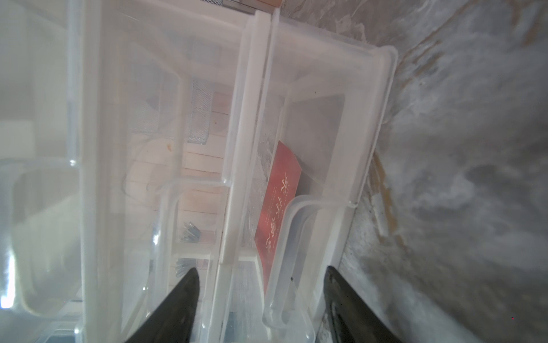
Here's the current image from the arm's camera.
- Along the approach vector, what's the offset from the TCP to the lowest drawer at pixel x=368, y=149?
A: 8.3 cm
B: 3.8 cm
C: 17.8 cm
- B
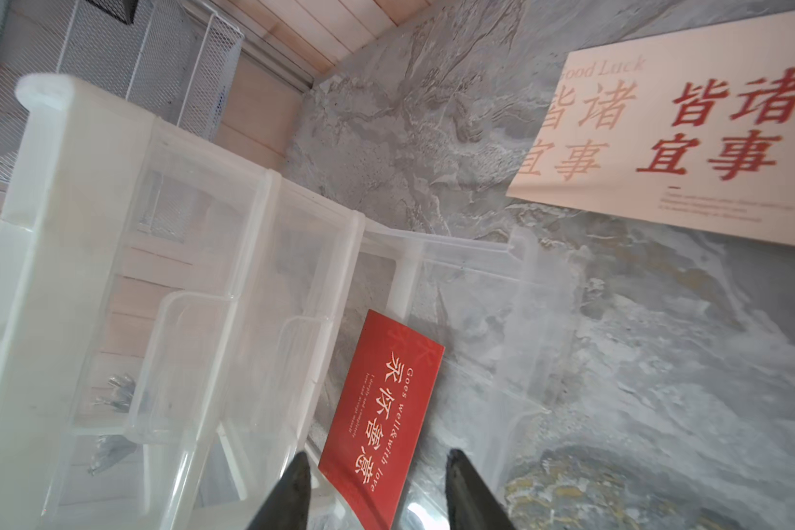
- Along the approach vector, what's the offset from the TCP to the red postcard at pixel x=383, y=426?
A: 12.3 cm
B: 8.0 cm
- A
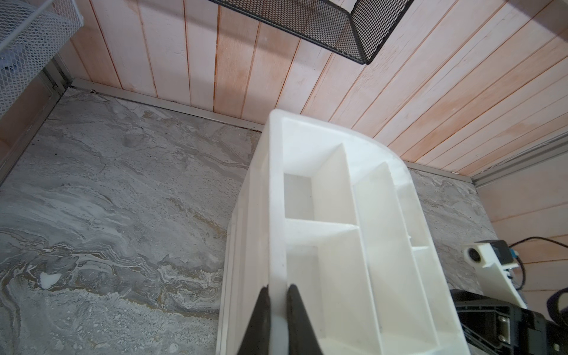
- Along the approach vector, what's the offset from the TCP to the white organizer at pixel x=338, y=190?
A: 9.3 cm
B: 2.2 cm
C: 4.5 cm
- A
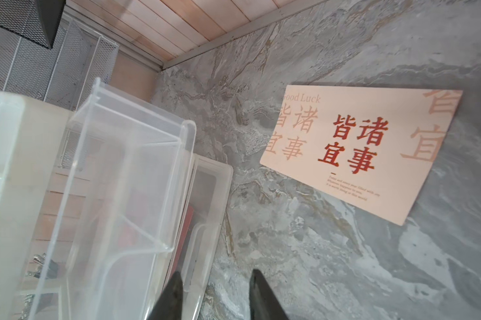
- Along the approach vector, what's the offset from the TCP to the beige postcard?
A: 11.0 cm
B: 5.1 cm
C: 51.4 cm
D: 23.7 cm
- A
